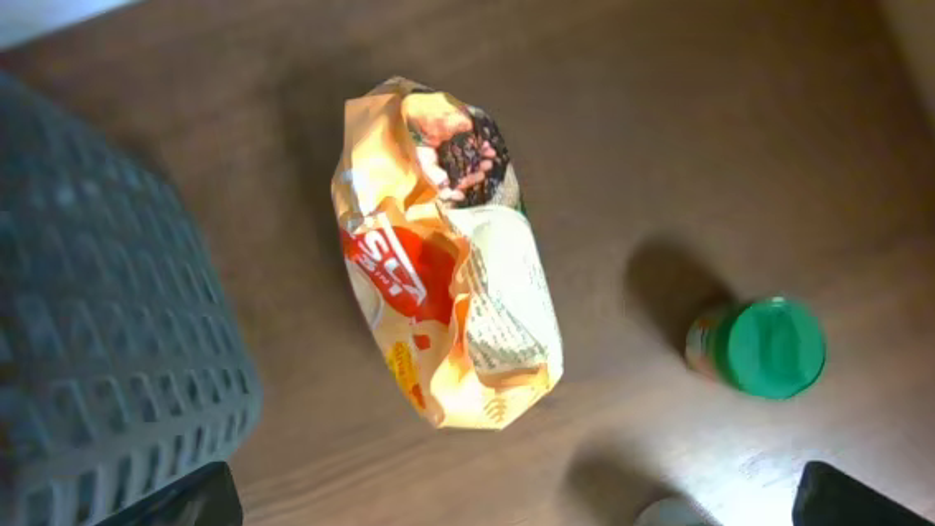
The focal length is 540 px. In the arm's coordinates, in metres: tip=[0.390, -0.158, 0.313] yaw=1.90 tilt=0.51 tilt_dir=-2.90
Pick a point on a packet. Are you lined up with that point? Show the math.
Packet: at (437, 241)
Spot straight below the gripper: (507, 393)
Error right in the picture ~ -0.038 m
Error up in the picture ~ 0.078 m
Picture right, in the arm's axes = (cos(yaw), sin(yaw)) = (cos(1.90), sin(1.90)) = (-0.323, 0.946)
Picture up, in the arm's axes = (-sin(yaw), cos(yaw)) = (-0.946, -0.323)
Move = error right * picture right + error up * picture up = -0.038 * (-0.323, 0.946) + 0.078 * (-0.946, -0.323) = (-0.062, -0.061) m
New position = tip + move = (0.390, -0.158) + (-0.062, -0.061) = (0.328, -0.219) m
Distance to move = sqrt((-0.062)**2 + (-0.061)**2) = 0.087 m
Lined up (within 0.02 m)? 0.087 >= 0.02, so no
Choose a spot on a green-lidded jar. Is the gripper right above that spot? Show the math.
Green-lidded jar: at (756, 340)
Spot straight below the gripper: (507, 393)
Error right in the picture ~ 0.158 m
Error up in the picture ~ 0.026 m
Picture right, in the arm's axes = (cos(yaw), sin(yaw)) = (cos(1.90), sin(1.90)) = (-0.323, 0.946)
Picture up, in the arm's axes = (-sin(yaw), cos(yaw)) = (-0.946, -0.323)
Move = error right * picture right + error up * picture up = 0.158 * (-0.323, 0.946) + 0.026 * (-0.946, -0.323) = (-0.076, 0.141) m
New position = tip + move = (0.390, -0.158) + (-0.076, 0.141) = (0.314, -0.017) m
Distance to move = sqrt((-0.076)**2 + 0.141**2) = 0.160 m
Lined up (within 0.02 m)? 0.160 >= 0.02, so no
